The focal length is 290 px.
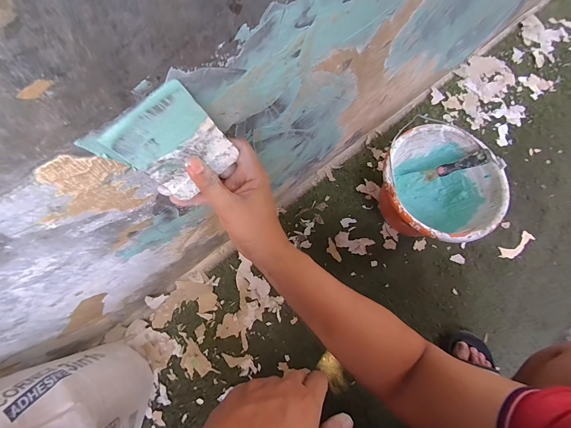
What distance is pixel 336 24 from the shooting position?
0.311 meters

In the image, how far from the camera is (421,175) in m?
0.672

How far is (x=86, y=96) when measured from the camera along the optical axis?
0.191m

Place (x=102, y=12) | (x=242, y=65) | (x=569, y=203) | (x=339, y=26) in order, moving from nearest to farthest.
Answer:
(x=102, y=12) → (x=242, y=65) → (x=339, y=26) → (x=569, y=203)

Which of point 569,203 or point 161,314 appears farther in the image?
point 569,203

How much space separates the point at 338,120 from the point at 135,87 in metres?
0.389

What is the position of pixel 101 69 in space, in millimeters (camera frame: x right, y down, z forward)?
(-117, -92, 183)

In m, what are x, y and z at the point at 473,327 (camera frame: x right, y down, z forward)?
(0.429, 0.260, 0.653)

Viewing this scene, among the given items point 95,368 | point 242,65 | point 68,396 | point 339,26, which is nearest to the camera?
point 242,65

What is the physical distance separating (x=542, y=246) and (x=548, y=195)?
144 millimetres

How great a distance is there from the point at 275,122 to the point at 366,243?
0.400 metres

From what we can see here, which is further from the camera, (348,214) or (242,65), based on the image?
(348,214)

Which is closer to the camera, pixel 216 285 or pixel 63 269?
pixel 63 269

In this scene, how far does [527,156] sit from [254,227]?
33.52 inches

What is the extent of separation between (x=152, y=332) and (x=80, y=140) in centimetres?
51.1

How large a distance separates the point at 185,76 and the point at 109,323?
54.7 cm

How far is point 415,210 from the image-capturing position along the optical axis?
0.702 metres

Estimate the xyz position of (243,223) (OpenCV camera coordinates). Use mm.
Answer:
(-43, 10, 294)

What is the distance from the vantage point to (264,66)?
28.5cm

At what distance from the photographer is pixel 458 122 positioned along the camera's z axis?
801 millimetres

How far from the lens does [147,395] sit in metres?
0.550

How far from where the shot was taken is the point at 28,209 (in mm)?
232

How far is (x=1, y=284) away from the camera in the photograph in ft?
0.915
